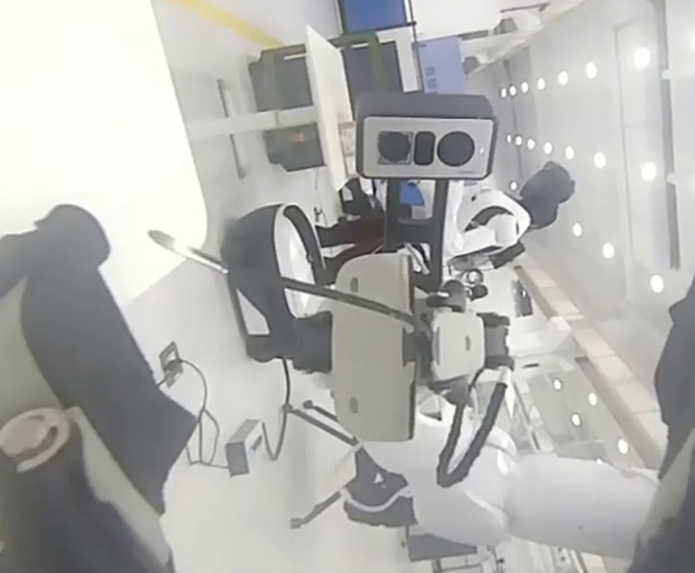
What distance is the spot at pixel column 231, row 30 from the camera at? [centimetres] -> 315.4
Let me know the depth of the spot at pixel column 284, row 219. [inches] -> 112.1
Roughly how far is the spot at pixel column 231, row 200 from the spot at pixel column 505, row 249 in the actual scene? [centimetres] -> 132.2
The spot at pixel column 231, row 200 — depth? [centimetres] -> 284.4
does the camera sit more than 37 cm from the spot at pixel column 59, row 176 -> yep
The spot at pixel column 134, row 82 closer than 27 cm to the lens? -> nope
